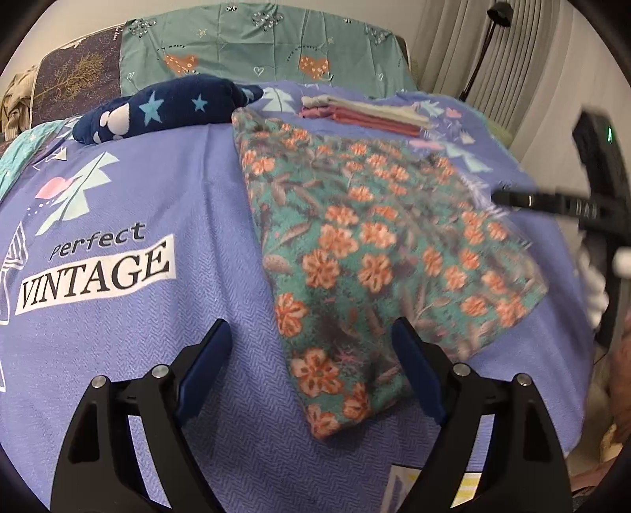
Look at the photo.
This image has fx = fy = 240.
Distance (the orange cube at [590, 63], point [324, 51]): no orange cube visible
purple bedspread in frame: yes
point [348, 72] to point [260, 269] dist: 45.7 inches
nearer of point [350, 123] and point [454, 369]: point [454, 369]
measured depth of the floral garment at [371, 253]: 4.8 inches
